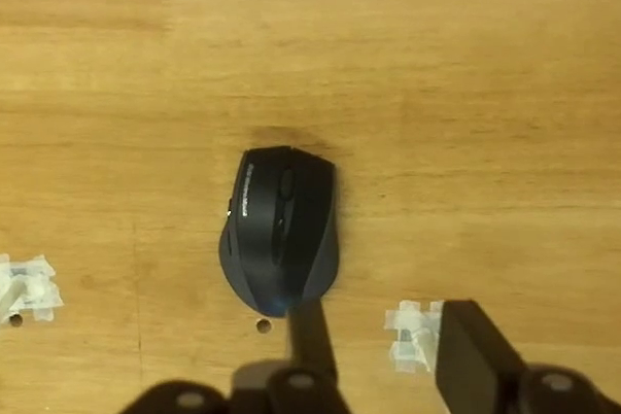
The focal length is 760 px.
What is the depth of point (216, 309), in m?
0.479
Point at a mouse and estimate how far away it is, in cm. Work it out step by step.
Pixel: (281, 226)
Opposite edges: (279, 146), (279, 316)
Size in the image = 316 - 146 = 170 px
True size: about 10.1 cm
Depth = focal length * true size / size in the image = 760 * 10.1 / 170 = 45.2 cm
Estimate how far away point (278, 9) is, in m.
0.423
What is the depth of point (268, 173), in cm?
42.2
